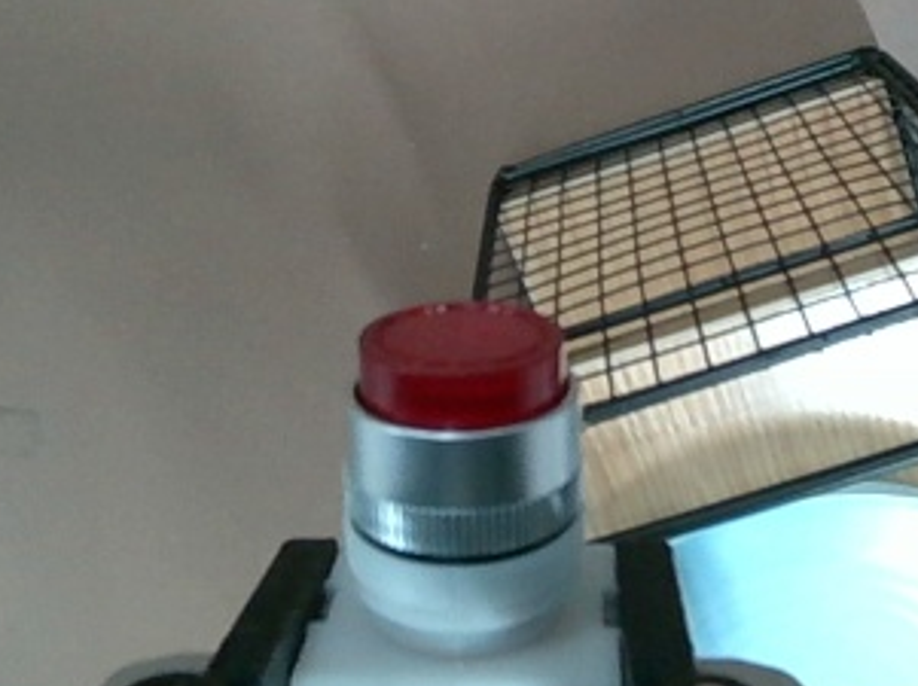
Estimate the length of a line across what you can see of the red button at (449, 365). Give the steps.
True span ≈ 2.3 cm
Edge pixels: (361, 365), (565, 365)
Apparent span = 565 - 361 = 204 px
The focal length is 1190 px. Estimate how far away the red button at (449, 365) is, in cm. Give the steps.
Distance from the camera = focal length * true span / apparent span = 1190 * 2.3 / 204 = 13.4 cm
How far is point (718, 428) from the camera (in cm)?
27.3
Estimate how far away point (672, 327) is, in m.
0.311
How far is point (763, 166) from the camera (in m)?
0.394
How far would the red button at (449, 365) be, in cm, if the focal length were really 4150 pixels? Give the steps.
Distance from the camera = focal length * true span / apparent span = 4150 * 2.3 / 204 = 46.8 cm
